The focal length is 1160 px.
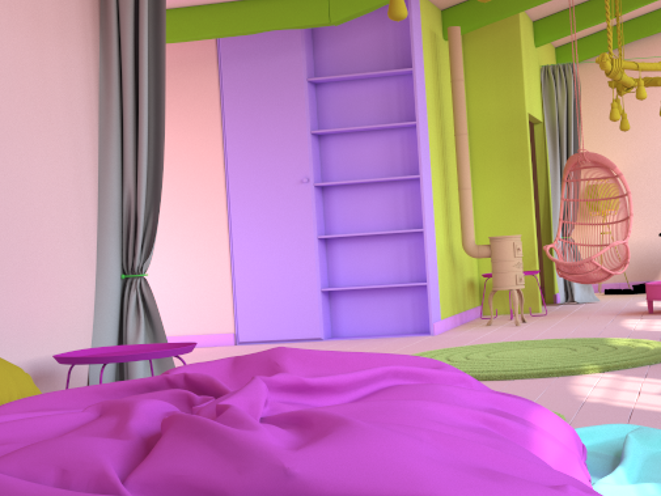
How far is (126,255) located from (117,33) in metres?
1.11

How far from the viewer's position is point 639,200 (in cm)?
1477

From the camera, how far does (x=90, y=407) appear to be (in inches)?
134

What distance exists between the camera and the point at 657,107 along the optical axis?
14.7 metres

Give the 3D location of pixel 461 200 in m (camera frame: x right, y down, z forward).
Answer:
(1.22, -0.44, 10.75)

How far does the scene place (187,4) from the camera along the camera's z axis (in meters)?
9.80

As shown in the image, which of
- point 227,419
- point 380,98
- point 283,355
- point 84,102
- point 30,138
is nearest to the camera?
point 227,419

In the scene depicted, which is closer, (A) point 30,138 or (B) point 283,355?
(B) point 283,355

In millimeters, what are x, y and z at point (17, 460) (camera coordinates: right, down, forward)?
(-709, 483, 2750)

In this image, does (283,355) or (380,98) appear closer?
(283,355)

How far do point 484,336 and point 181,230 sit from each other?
9.98 ft

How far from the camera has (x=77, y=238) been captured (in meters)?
5.63

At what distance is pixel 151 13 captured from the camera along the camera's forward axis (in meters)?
5.96

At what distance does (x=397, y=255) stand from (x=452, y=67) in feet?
6.12

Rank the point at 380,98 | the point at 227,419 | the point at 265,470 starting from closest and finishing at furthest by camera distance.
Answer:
the point at 265,470 → the point at 227,419 → the point at 380,98

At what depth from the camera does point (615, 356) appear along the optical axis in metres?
6.91

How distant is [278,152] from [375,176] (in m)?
0.89

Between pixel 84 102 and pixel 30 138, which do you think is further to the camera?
pixel 84 102

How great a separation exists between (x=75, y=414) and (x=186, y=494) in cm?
82

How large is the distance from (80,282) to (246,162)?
199 inches

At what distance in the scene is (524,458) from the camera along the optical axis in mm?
3014

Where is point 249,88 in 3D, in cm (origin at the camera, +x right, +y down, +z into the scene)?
(-73, -144, 1056)

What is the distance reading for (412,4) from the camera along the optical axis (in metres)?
10.1
